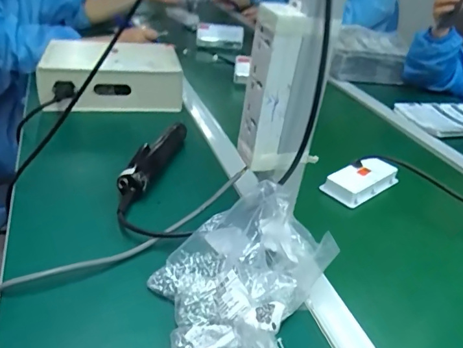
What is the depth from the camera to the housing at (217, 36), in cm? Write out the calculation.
Opposite edges: (196, 34), (243, 38)
True size across the view ≈ 14.8 cm
Apparent size = √((243 − 196)² + (38 − 34)²) = 47 px
Focal length ≈ 420 px
Depth = focal length × true size / apparent size = 420 × 14.8 / 47 = 132.3 cm
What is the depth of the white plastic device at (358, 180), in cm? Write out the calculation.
Opposite edges: (333, 198), (390, 164)
True size across the view ≈ 10.7 cm
Apparent size = √((390 − 333)² + (198 − 164)²) = 66 px
Depth = focal length × true size / apparent size = 420 × 10.7 / 66 = 68.1 cm
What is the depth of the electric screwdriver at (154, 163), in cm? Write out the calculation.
Opposite edges: (185, 125), (120, 205)
True size across the view ≈ 15.1 cm
Apparent size = √((185 − 120)² + (205 − 125)²) = 103 px
Depth = focal length × true size / apparent size = 420 × 15.1 / 103 = 61.6 cm
